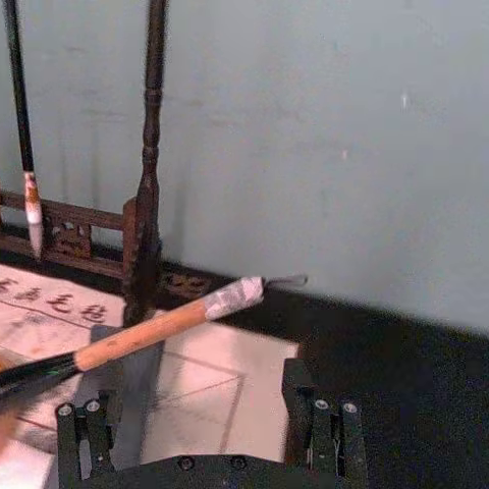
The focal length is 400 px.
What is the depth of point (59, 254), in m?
0.36
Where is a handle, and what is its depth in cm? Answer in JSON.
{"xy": [241, 294], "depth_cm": 21.1}
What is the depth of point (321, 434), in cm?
12.5
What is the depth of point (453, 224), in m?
0.37
